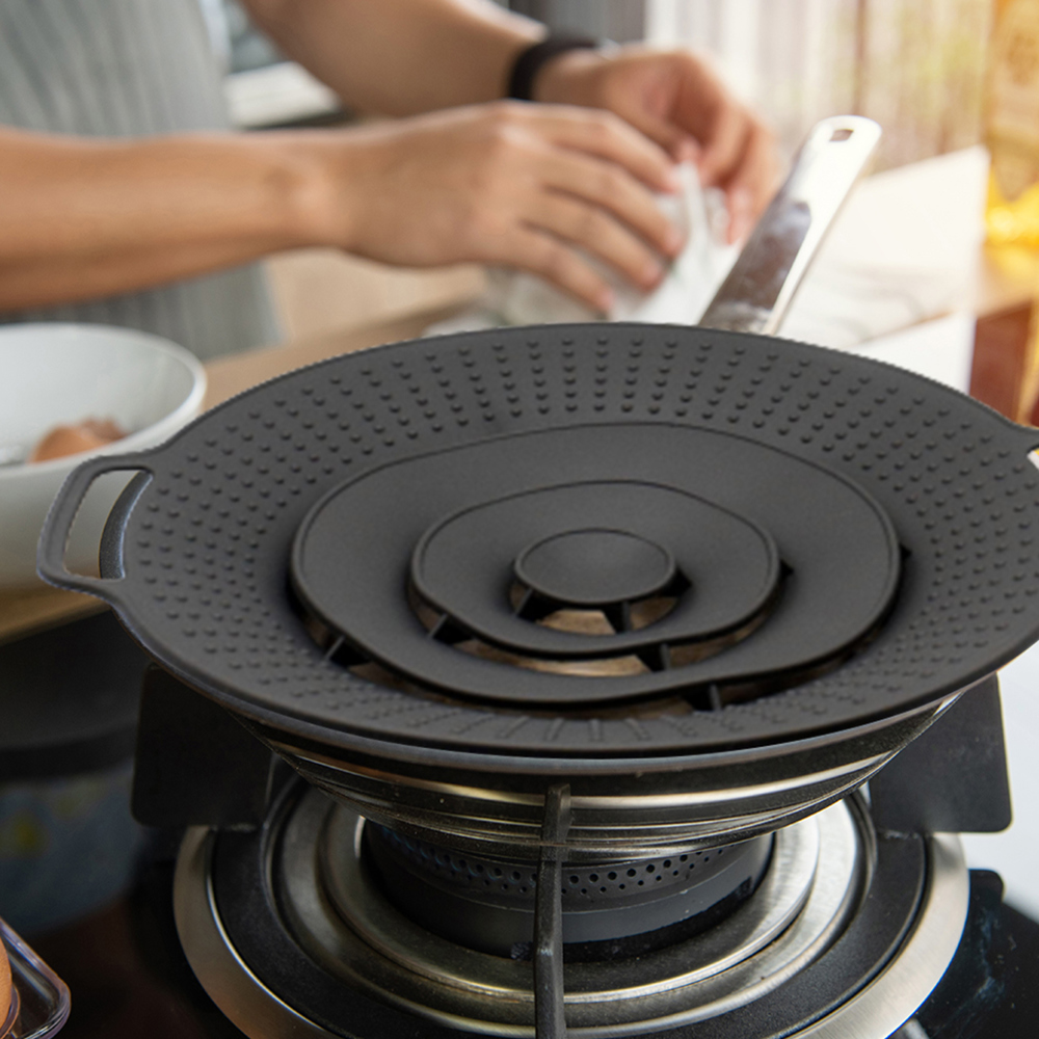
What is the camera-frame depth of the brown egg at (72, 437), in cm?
68.8
